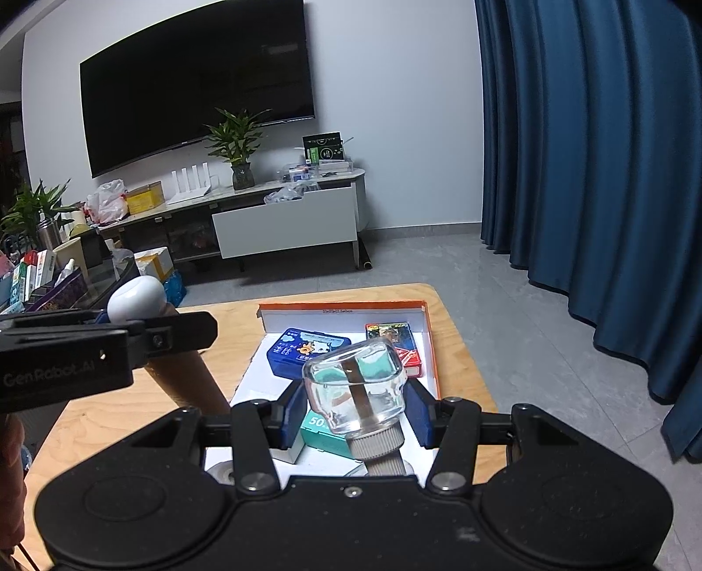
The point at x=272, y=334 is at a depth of forty-six centimetres.
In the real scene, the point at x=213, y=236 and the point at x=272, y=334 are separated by one hundred twenty-two centimetres, point to point.
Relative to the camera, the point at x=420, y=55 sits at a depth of one hundred twenty-eight centimetres.
